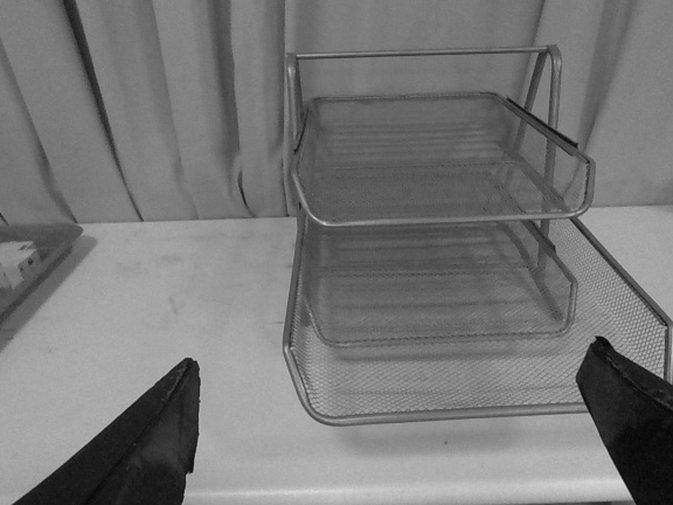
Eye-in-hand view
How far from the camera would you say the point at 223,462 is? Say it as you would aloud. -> Three hundred sixty-six millimetres.
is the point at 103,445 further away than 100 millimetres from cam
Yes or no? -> No.
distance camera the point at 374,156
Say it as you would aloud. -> Six hundred seventy-four millimetres.
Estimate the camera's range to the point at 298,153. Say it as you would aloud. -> Four hundred twenty-six millimetres.
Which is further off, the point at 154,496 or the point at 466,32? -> The point at 466,32.
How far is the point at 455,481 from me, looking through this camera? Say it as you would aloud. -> Three hundred forty-eight millimetres.
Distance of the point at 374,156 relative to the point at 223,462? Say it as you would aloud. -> Four hundred fifty-seven millimetres.
